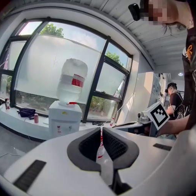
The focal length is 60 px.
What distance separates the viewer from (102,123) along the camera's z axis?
138.3cm

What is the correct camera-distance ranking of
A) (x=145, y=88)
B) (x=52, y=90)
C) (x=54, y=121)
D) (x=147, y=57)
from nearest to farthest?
(x=54, y=121), (x=52, y=90), (x=145, y=88), (x=147, y=57)

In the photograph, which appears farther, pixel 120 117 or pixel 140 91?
pixel 120 117

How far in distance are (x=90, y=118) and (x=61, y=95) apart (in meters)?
1.019

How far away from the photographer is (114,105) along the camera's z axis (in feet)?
5.450

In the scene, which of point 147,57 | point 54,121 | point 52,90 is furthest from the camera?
point 147,57

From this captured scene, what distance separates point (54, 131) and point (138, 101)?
5.041ft

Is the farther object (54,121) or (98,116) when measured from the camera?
(98,116)

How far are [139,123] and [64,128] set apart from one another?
2.052 ft

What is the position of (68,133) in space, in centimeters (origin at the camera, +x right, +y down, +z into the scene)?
(-31.1, 37.1, 52.7)

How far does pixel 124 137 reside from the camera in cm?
6.6

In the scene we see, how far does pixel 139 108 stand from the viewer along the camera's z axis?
108.7cm

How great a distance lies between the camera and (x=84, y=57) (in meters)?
1.063

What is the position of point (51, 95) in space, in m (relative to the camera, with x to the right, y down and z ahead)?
(-0.877, -0.050, 0.934)

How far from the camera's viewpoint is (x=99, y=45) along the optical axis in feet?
3.661

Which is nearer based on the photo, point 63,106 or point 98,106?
point 63,106

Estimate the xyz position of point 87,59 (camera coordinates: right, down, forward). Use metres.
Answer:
(-0.220, -0.814, 1.092)

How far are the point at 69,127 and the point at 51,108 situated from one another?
0.252m

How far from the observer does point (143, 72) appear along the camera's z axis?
1.395 meters

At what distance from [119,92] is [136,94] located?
503 millimetres

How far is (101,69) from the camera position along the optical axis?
1244mm

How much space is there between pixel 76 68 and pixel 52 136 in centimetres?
70.5

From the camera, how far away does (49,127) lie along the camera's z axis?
41.6cm
